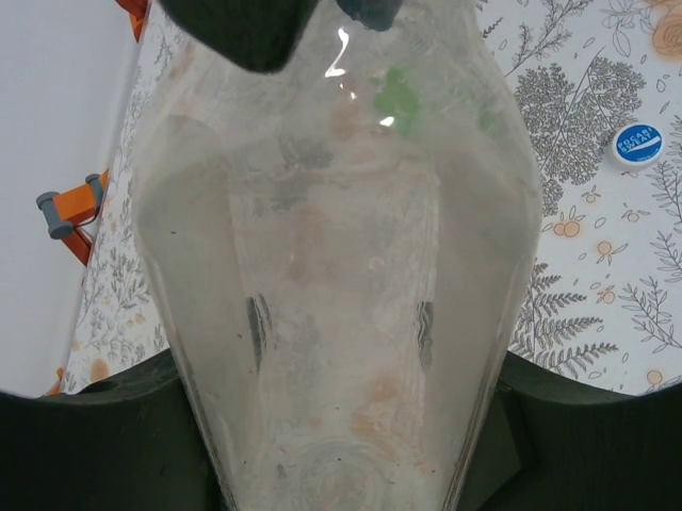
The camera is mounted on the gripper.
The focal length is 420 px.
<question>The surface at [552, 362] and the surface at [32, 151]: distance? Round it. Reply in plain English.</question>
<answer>Just about 0.61 meters.</answer>
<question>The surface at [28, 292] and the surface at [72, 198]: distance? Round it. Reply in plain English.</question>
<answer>Just about 0.14 meters.</answer>
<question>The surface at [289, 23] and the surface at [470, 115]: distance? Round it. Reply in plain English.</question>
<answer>Just about 0.31 meters.</answer>
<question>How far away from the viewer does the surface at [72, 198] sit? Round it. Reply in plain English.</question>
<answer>0.57 meters from the camera.</answer>
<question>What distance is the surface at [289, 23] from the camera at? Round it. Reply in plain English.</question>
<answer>I'd estimate 0.06 meters.</answer>
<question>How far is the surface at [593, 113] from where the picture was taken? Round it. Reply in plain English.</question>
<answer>Roughly 0.29 meters.</answer>
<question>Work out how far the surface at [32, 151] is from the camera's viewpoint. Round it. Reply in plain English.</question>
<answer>It's roughly 0.51 meters from the lens.</answer>
